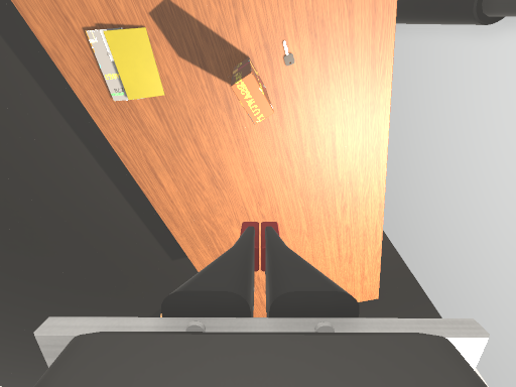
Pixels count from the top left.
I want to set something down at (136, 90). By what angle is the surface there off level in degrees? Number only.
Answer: 14
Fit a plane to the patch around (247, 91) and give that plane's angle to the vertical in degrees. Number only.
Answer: 90
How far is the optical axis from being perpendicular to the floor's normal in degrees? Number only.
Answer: 54
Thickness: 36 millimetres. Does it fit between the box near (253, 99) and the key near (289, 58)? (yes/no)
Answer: yes
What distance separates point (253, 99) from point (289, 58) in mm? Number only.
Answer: 203
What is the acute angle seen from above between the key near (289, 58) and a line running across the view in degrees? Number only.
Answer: 69
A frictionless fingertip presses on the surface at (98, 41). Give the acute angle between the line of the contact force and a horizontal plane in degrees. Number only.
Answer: 90
